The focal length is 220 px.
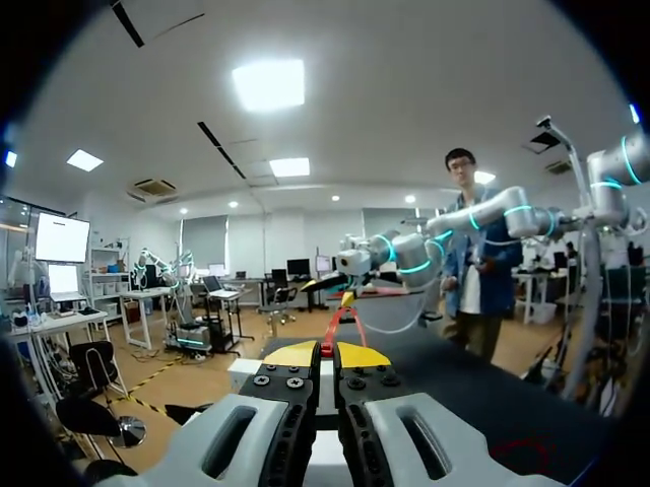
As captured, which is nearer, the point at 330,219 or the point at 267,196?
the point at 267,196

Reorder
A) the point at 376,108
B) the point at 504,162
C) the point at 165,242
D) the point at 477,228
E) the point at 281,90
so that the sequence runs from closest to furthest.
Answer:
the point at 477,228, the point at 281,90, the point at 376,108, the point at 504,162, the point at 165,242

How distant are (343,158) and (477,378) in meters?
3.267

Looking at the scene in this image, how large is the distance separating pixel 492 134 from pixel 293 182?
3.504 meters

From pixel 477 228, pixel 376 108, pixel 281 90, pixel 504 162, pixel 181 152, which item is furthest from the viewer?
pixel 504 162

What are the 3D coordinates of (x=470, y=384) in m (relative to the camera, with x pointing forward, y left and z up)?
(0.369, -0.347, -0.329)

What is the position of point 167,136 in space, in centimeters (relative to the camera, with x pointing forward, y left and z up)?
(173.4, 194.3, 136.9)

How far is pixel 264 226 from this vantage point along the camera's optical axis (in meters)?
4.937

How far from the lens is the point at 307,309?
16.236ft

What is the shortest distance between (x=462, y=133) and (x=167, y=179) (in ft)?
15.214

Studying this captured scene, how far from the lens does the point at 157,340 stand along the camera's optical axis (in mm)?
2217

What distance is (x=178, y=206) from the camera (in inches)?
155.21

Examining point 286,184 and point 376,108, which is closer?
point 376,108

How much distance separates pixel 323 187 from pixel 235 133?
218.5 cm

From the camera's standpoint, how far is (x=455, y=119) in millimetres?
1891

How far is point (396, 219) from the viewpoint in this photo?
16.843 feet

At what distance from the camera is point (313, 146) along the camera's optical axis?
269.4cm

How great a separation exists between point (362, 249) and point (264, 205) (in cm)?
448.7

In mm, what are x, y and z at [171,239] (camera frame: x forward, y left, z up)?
(4728, 4356, 303)

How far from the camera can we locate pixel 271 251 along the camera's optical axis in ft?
16.064

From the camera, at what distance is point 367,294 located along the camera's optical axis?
2002 millimetres

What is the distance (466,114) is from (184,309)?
13.880 feet

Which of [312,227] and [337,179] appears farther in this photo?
[312,227]
